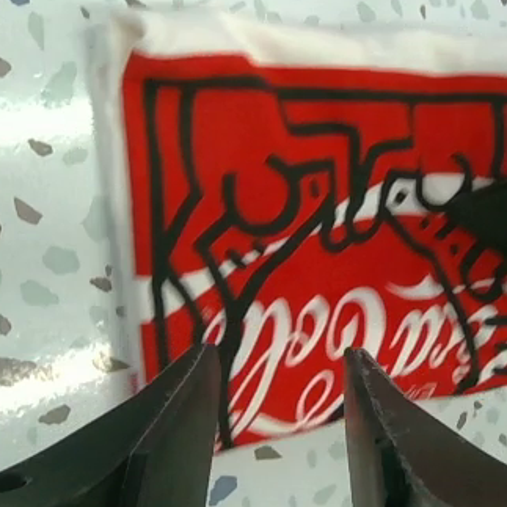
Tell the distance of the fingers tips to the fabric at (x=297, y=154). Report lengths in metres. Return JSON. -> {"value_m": 0.178}
